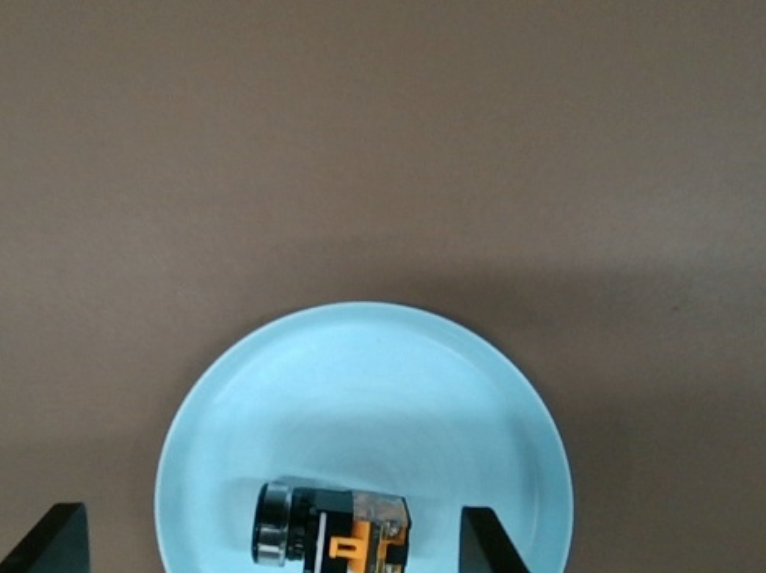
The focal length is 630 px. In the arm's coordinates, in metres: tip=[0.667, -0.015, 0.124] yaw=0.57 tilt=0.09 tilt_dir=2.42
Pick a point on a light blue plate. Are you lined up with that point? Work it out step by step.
Light blue plate: pixel (276, 411)
Where the gripper would land: (299, 435)
Gap right in the picture ≈ -0.010 m
Gap up in the picture ≈ 0.011 m
Picture right, in the arm's axes = (cos(yaw), sin(yaw)) = (cos(0.57), sin(0.57)) = (0.842, 0.540)
Picture up, in the arm's axes = (-sin(yaw), cos(yaw)) = (-0.540, 0.842)
Move = gap right × picture right + gap up × picture up = -0.010 × (0.842, 0.540) + 0.011 × (-0.540, 0.842) = (-0.014, 0.004) m
Goal = tip + move = (0.667, -0.015) + (-0.014, 0.004) = (0.653, -0.011) m
Length of the move = √((-0.014)² + 0.004²) = 0.015 m
Lined up (within 0.02 m)? 0.015 < 0.02, so yes
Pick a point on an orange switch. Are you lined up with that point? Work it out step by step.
Orange switch: pixel (331, 533)
Where the gripper would land: (299, 435)
Gap right in the picture ≈ 0.014 m
Gap up in the picture ≈ -0.036 m
Picture right, in the arm's axes = (cos(yaw), sin(yaw)) = (cos(0.57), sin(0.57)) = (0.842, 0.540)
Picture up, in the arm's axes = (-sin(yaw), cos(yaw)) = (-0.540, 0.842)
Move = gap right × picture right + gap up × picture up = 0.014 × (0.842, 0.540) + (-0.036) × (-0.540, 0.842) = (0.031, -0.023) m
Goal = tip + move = (0.667, -0.015) + (0.031, -0.023) = (0.698, -0.038) m
Length of the move = √(0.031² + (-0.023)²) = 0.039 m
Lined up (within 0.02 m)? 0.039 ≥ 0.02, so no
